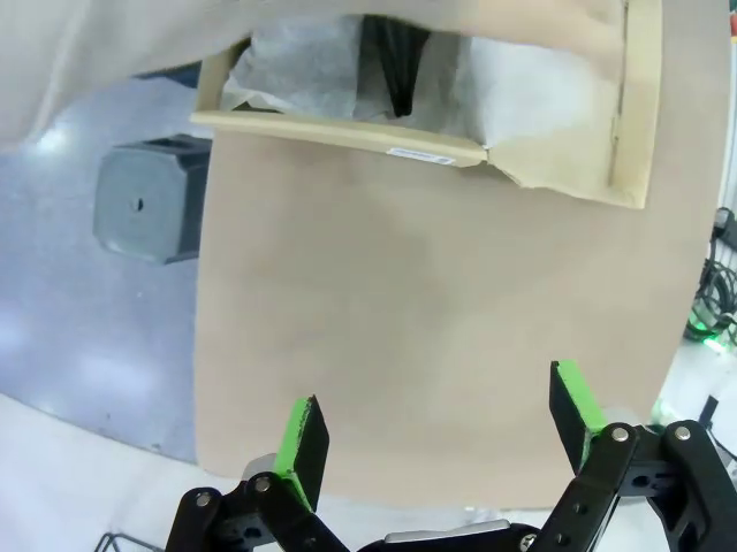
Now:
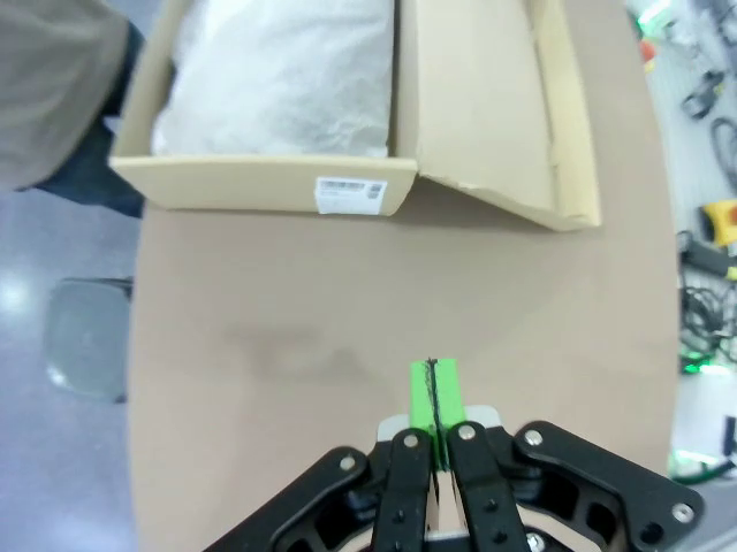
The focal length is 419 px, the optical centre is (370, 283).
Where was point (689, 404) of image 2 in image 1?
[684, 369]
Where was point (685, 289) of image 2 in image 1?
[713, 262]
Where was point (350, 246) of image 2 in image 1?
[411, 185]
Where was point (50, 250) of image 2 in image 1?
[98, 107]
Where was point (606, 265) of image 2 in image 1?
[641, 238]
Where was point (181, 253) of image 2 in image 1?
[250, 175]
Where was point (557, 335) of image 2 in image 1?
[580, 292]
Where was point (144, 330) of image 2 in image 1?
[213, 243]
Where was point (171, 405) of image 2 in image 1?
[234, 309]
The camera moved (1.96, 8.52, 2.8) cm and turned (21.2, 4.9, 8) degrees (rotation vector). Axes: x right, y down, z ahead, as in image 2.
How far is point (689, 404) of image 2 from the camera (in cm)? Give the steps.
Same point in image 1: (684, 369)
Lens distortion: too large to triangulate
Depth by eye ≈ 48.7 cm
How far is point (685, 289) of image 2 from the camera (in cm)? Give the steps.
Same point in image 1: (713, 262)
Lens distortion: too large to triangulate
Depth by eye ≈ 54.5 cm
